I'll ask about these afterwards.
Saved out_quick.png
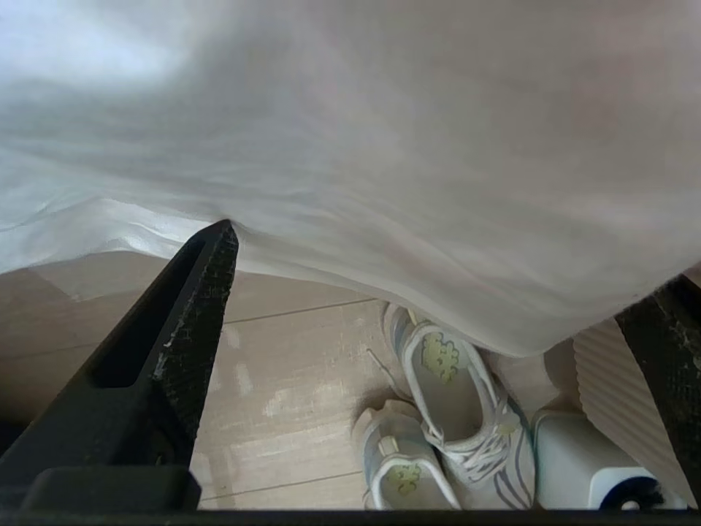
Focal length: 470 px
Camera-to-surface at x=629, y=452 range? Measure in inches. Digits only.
15.7
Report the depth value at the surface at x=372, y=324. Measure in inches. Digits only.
23.2
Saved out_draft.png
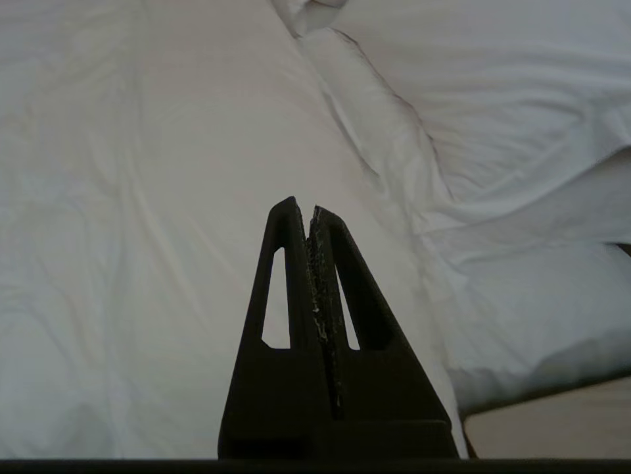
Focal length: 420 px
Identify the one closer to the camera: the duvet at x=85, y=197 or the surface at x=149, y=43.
duvet at x=85, y=197
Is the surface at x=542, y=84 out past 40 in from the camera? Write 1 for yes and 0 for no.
0
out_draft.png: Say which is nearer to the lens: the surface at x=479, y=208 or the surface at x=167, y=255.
surface at x=167, y=255
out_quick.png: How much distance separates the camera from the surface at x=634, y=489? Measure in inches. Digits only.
18.5
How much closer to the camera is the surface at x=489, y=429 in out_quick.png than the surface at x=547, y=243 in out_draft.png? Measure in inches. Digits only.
6.7
